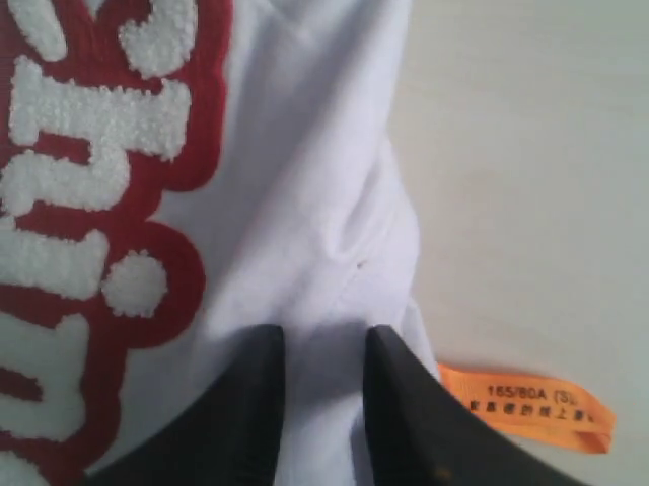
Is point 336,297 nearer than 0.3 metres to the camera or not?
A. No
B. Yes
B.

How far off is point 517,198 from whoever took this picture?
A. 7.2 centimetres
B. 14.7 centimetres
B.

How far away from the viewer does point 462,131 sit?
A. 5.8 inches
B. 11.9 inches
A.

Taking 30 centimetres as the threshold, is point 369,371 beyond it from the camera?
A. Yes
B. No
B.

